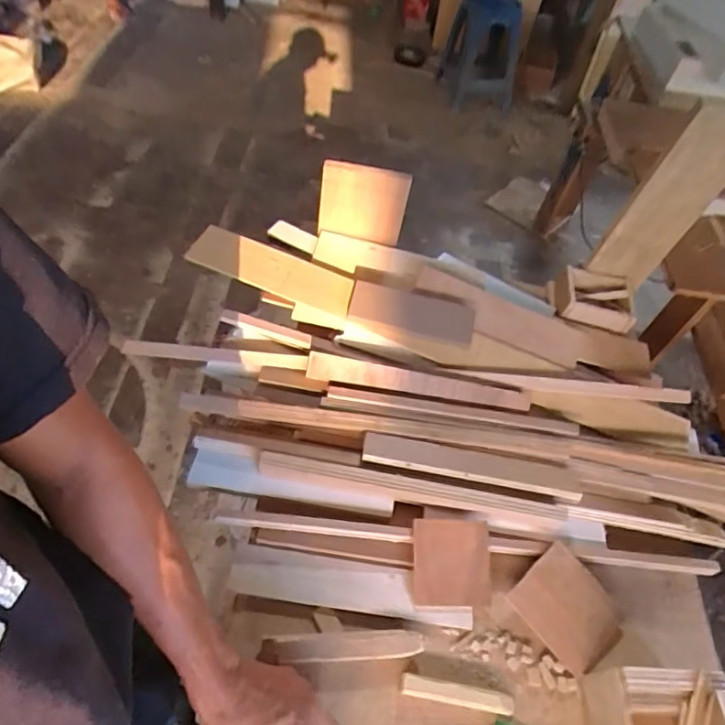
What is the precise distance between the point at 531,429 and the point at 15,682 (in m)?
0.562

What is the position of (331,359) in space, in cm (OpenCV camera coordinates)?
(-4.0, -0.4, 69.0)

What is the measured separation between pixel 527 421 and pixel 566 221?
134.3 cm

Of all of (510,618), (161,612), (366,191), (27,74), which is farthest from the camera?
(27,74)

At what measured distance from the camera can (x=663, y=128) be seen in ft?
3.155

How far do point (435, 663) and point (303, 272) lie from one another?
0.507 meters

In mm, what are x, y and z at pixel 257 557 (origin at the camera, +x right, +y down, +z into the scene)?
(-115, 213, 582)

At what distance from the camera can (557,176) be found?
5.915 ft

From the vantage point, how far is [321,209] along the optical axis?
2.614ft

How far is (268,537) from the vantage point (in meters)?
0.580

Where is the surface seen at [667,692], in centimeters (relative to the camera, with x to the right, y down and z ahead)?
(27.5, 29.7, 47.7)

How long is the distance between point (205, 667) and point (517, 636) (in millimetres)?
321

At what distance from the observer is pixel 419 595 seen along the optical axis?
57.5 cm

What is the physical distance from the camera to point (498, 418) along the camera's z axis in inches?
26.22

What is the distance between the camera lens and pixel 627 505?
64.5 centimetres

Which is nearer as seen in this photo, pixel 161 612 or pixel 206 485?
pixel 161 612

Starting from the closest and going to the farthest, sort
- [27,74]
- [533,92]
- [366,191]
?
[366,191], [533,92], [27,74]

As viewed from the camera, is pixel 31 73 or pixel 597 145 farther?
pixel 31 73

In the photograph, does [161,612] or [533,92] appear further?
[533,92]

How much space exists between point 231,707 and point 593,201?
1729mm

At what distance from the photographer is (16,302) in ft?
0.906

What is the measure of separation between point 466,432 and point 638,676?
0.289m

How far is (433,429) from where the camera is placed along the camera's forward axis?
2.122 feet
